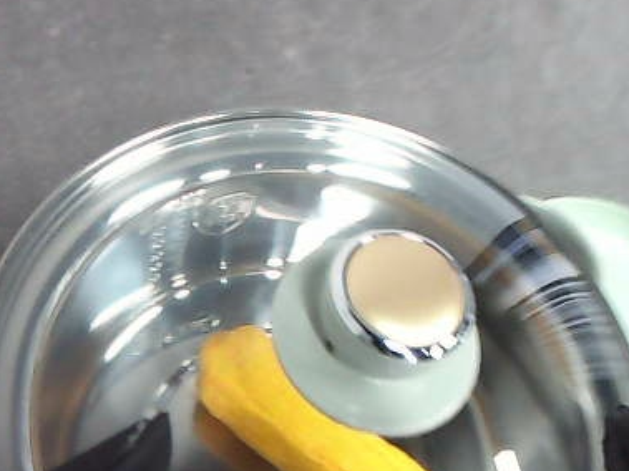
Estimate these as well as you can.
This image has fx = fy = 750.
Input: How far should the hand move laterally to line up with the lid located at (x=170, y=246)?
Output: left 9.1cm
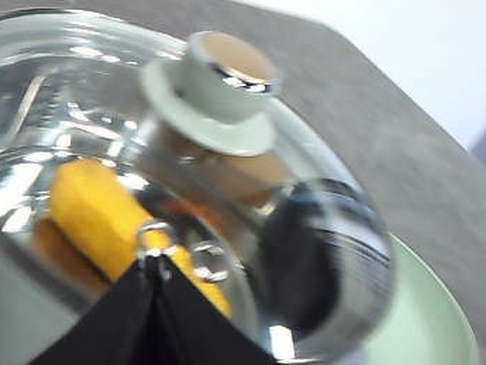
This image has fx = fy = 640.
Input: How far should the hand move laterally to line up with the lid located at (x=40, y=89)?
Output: left 6.4cm
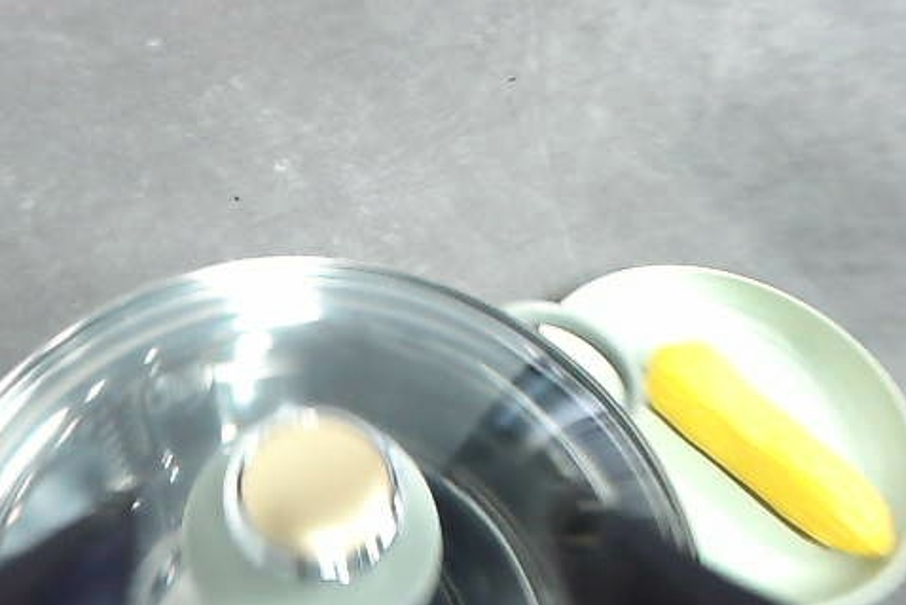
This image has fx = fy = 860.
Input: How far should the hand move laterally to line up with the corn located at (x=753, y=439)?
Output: right 19.2cm
